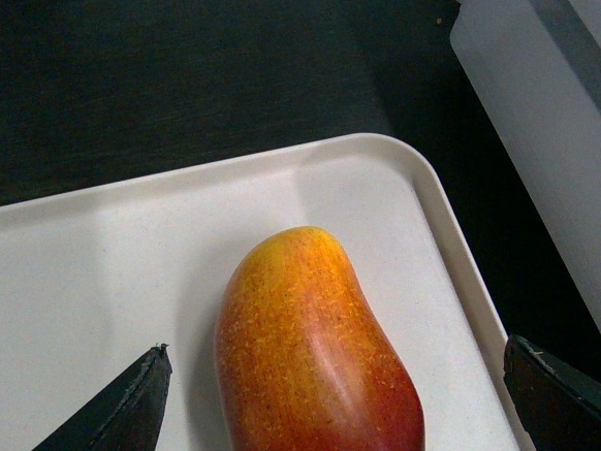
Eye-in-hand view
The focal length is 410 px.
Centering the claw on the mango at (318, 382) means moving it 0.3 cm to the left and 2.1 cm down.
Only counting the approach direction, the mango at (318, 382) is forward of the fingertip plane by 0.8 cm.
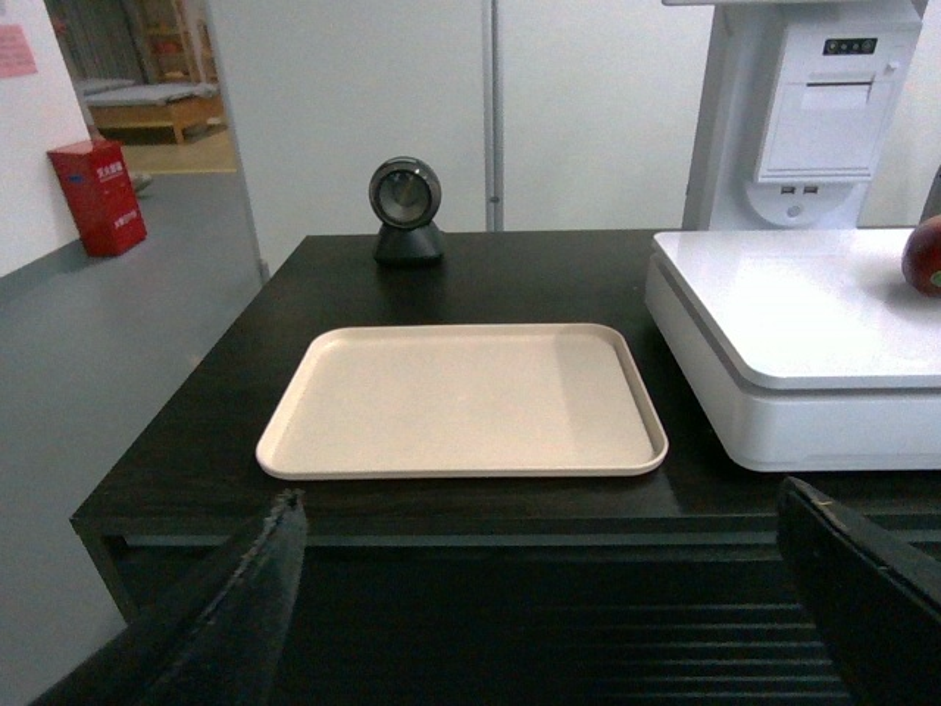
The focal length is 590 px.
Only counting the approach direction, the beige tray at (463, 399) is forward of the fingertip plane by 34.5 cm.
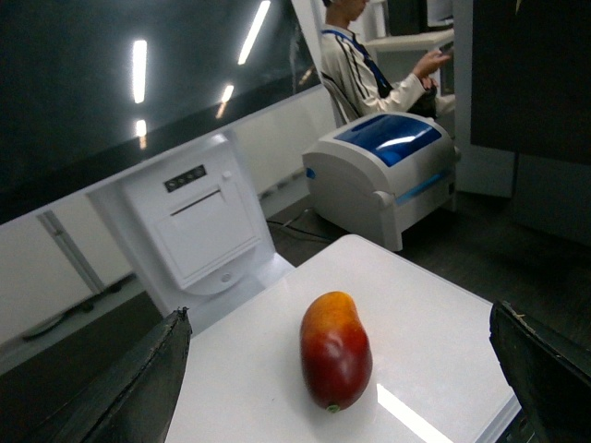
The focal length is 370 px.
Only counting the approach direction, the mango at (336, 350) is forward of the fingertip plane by 13.9 cm.
